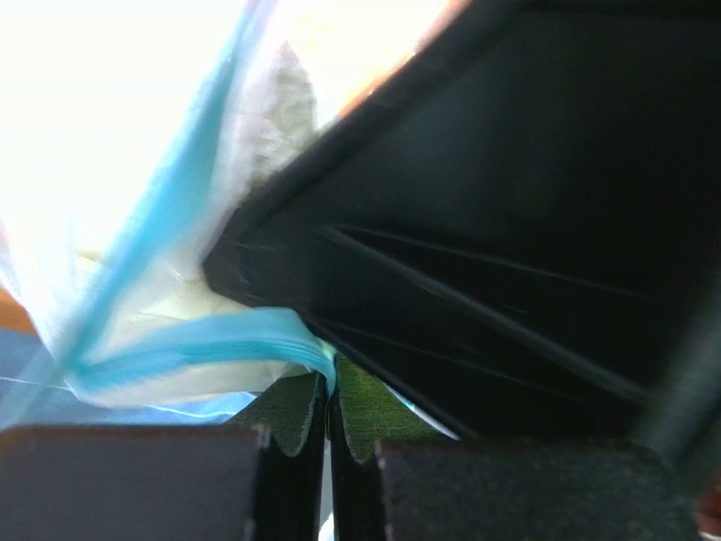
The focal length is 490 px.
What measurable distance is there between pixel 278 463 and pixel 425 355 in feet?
0.141

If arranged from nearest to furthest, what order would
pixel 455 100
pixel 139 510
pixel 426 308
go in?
1. pixel 139 510
2. pixel 455 100
3. pixel 426 308

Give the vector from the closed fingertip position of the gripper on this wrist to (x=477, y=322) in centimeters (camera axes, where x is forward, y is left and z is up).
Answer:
(-8.2, -2.5, 1.3)

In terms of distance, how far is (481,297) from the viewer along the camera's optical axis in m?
0.065

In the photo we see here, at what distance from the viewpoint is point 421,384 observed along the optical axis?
7.9 centimetres

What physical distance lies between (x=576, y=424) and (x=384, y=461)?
0.039 meters

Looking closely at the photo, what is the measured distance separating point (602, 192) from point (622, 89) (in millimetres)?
11

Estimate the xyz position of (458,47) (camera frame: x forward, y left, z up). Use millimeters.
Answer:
(45, -9, 20)

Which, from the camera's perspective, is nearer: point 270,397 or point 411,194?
point 411,194

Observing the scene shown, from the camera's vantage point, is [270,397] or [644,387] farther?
[270,397]

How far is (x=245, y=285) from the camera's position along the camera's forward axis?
0.095 meters

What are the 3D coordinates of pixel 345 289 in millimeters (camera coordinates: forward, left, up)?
(81, 3, -3)

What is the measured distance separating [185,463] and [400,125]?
41 mm

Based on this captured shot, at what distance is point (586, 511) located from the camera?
0.103 feet

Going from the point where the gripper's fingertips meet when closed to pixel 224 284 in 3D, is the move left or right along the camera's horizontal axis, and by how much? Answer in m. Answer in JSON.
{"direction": "left", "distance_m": 0.018}

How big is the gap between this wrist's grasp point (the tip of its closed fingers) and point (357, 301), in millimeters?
70

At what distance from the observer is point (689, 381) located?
0.048m

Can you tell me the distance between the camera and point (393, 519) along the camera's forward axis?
32 millimetres

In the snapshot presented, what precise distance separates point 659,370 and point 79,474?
0.054 meters

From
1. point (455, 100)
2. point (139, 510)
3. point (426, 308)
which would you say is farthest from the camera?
point (426, 308)

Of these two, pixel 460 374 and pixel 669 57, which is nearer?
pixel 669 57

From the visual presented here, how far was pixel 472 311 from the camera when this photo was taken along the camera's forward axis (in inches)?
2.60

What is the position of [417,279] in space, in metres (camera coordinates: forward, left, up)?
(0.069, -0.008, -0.001)

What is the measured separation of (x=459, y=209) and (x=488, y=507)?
3.8 centimetres

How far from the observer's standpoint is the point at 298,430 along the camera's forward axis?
0.075 meters

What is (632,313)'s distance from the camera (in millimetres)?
57
